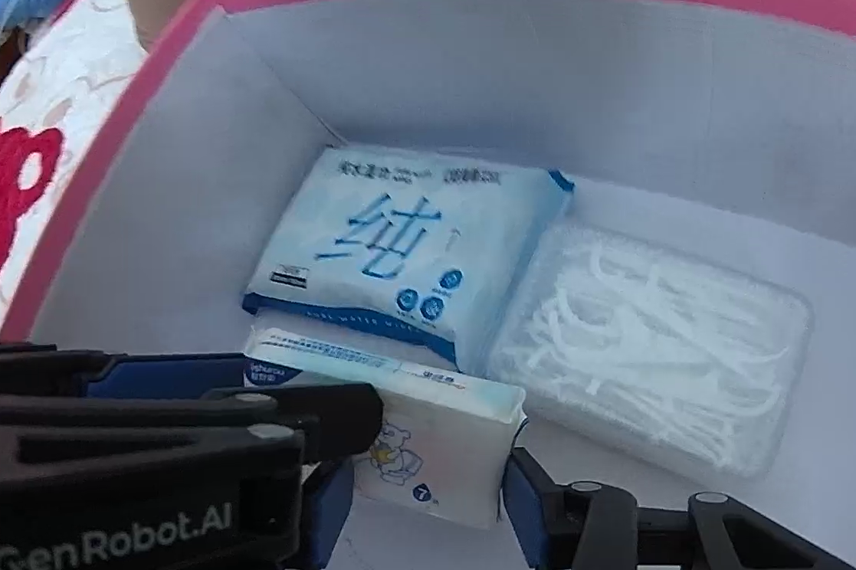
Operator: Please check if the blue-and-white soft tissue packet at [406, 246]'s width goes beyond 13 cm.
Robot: nope
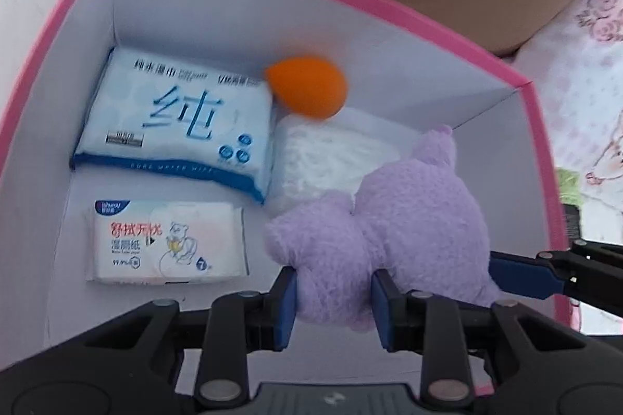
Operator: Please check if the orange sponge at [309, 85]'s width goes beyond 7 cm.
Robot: nope
